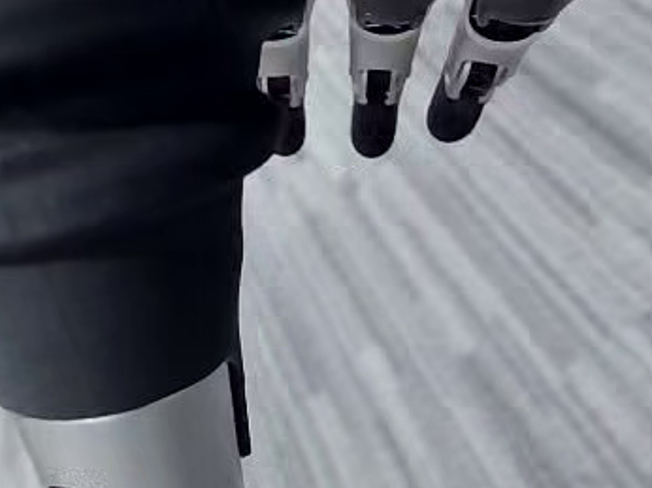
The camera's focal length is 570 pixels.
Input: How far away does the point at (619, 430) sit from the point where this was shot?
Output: ~0.596 m
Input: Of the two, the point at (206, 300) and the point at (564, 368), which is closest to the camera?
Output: the point at (206, 300)
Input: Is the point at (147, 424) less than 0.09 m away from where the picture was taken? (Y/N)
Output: Y
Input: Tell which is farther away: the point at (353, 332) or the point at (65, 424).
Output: the point at (353, 332)
